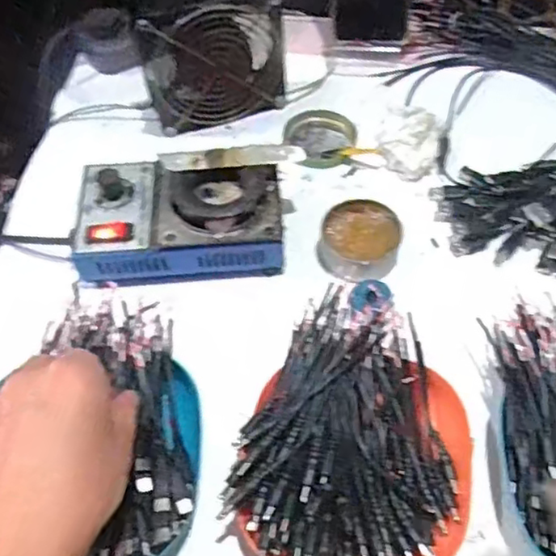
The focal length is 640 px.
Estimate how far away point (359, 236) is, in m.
0.492
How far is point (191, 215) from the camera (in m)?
0.449
